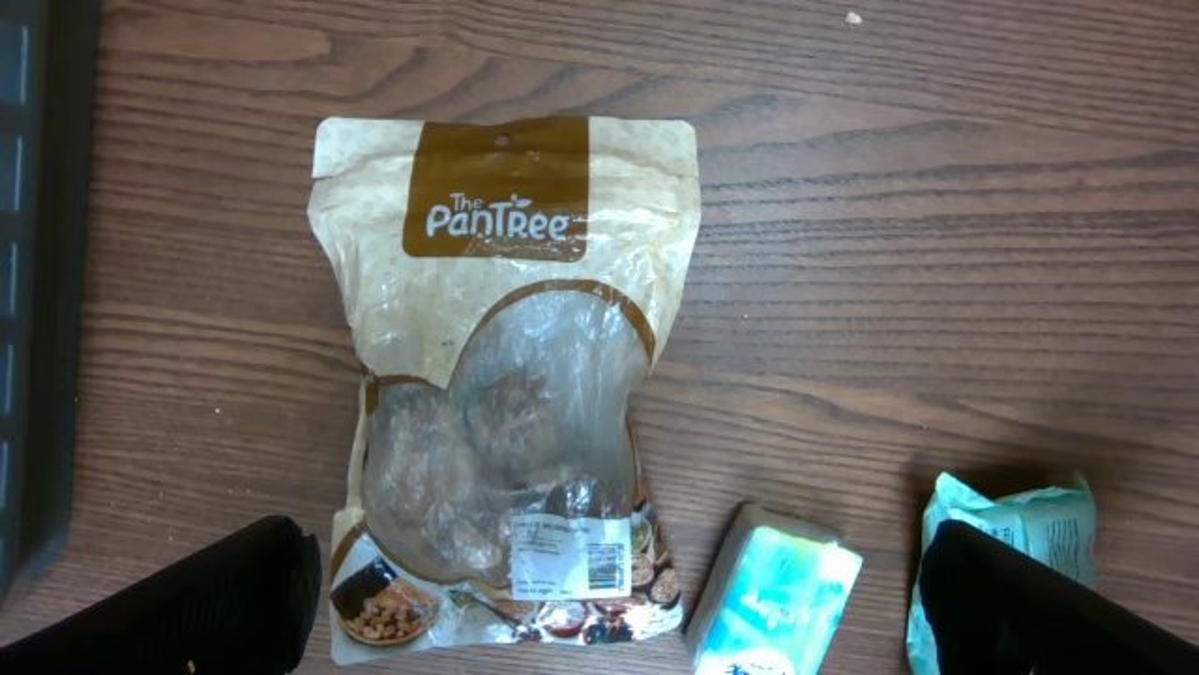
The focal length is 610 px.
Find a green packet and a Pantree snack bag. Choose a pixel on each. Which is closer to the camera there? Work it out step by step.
Green packet: at (784, 572), depth ≈ 25.3 cm
Pantree snack bag: at (506, 233), depth ≈ 23.0 cm
Depths: 23.0 < 25.3
Closer: Pantree snack bag
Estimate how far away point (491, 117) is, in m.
0.25
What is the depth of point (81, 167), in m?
0.25
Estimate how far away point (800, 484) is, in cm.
27.6
